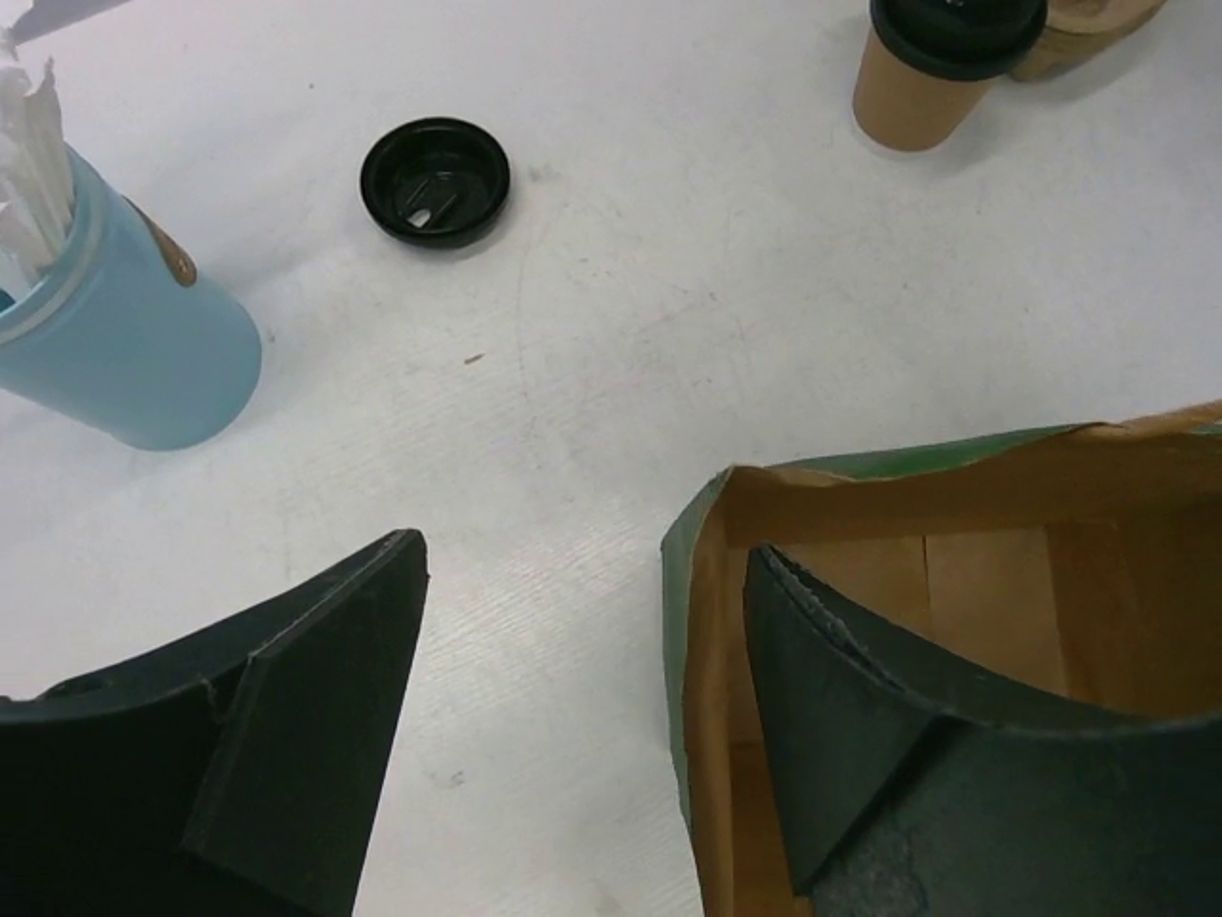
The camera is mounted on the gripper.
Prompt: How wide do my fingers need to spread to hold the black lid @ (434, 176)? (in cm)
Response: 8.8cm

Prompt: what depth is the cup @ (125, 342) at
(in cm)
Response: 34.1cm

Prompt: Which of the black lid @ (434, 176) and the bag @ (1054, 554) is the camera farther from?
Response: the black lid

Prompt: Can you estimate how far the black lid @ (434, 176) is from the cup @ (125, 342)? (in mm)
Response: 211mm

